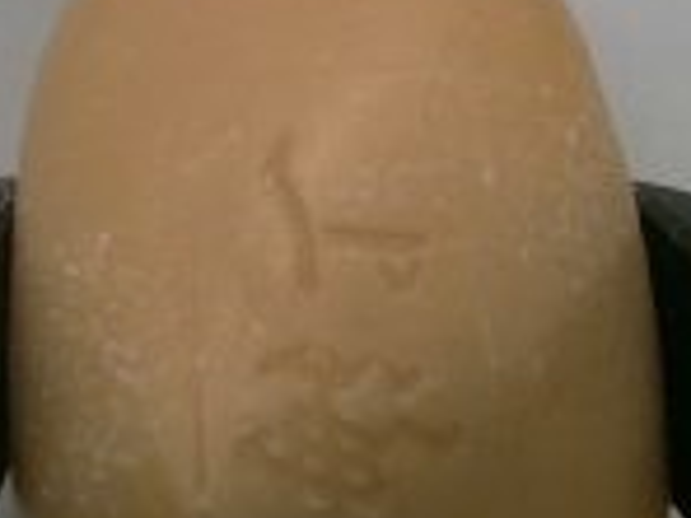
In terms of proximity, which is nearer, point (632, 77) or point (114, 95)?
point (114, 95)

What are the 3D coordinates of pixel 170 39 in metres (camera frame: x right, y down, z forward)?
(-0.015, -0.018, 0.082)

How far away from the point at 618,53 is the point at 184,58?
0.236 feet

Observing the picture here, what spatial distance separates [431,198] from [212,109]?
18mm

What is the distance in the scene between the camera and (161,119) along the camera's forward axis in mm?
79

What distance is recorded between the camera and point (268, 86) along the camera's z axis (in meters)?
0.079

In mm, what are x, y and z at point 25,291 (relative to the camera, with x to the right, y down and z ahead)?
(-26, 3, 81)

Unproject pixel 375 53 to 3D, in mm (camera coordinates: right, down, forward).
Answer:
(2, -16, 81)

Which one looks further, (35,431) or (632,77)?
(632,77)

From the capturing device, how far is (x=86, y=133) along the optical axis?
0.266 ft

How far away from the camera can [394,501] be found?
7.3cm

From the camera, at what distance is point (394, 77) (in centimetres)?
8.0

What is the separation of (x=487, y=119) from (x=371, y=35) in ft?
0.037

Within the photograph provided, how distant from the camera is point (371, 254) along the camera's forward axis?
7.5cm

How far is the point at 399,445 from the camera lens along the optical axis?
7.3 cm

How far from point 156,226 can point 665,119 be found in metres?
0.080

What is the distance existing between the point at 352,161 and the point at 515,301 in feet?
0.052

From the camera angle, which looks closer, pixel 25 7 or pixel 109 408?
pixel 109 408

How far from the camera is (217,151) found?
3.05 inches

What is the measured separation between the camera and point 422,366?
0.244ft

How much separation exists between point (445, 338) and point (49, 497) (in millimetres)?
32
